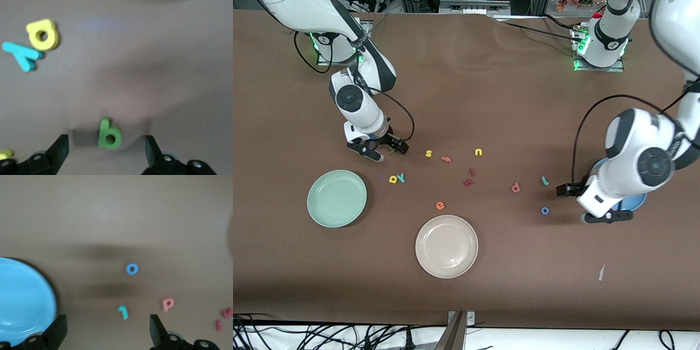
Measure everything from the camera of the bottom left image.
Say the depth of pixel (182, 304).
Estimated at 0.340 m.
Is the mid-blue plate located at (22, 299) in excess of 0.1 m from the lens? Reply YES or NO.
YES
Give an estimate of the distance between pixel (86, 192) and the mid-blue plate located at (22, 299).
Around 0.258 m, point to point.
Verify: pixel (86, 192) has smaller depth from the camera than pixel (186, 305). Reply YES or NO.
YES
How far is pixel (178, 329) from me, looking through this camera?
The camera is 0.356 m from pixel (178, 329).
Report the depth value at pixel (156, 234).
Maybe 0.296 m.
